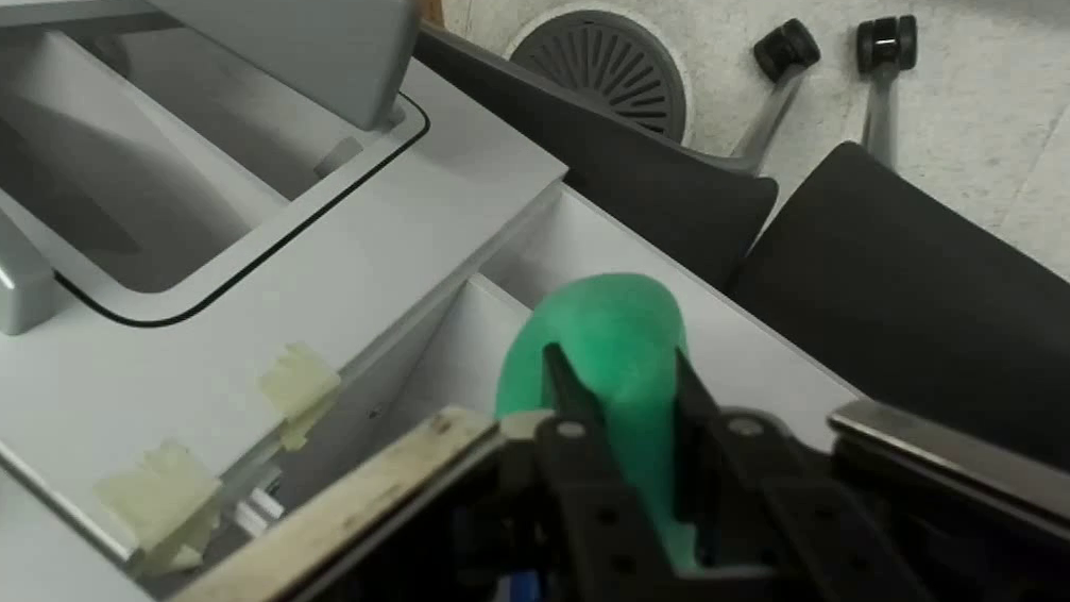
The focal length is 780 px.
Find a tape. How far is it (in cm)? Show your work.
Position in the image: (301, 382)
Edges: (267, 372), (321, 417)
Span in the image = √((321 − 267)² + (417 − 372)²) = 70 px
Physical span ≈ 2.1 cm
Distance = focal length × physical span / span in the image = 780 × 2.1 / 70 = 23.4 cm
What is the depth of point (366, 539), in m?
0.10
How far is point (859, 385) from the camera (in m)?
0.42
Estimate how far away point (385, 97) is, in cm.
27.3
